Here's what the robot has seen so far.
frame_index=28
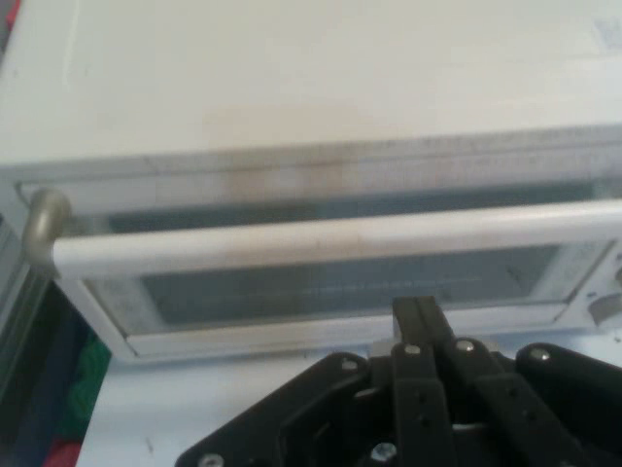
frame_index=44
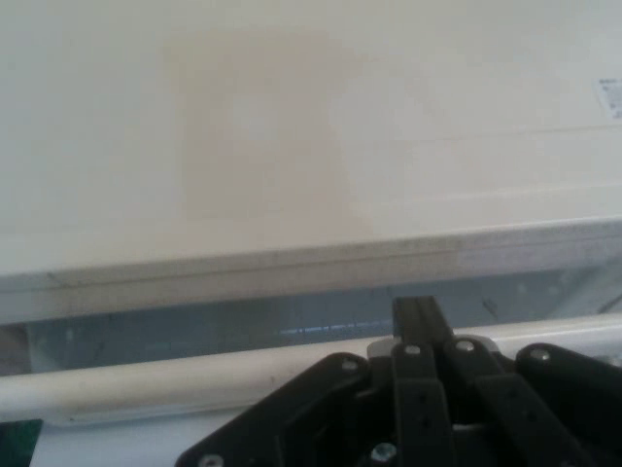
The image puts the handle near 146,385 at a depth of 10 inches.
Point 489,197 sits 11 inches from the camera.
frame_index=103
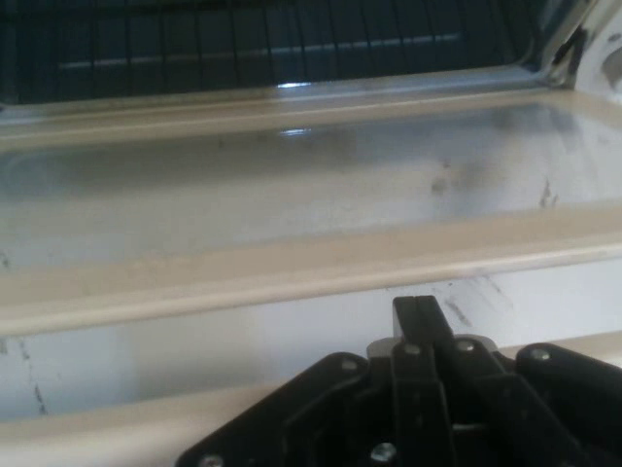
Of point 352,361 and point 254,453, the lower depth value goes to point 254,453.
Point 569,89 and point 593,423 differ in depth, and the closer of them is point 593,423.
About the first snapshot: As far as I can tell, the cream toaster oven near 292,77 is 14 inches from the camera.
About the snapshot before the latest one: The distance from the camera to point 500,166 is 12 inches.
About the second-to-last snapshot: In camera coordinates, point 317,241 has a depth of 11 inches.
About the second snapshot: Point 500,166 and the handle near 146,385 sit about 8 inches from each other.
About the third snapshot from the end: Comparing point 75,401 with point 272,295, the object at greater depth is point 75,401.
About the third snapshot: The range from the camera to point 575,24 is 14 inches.
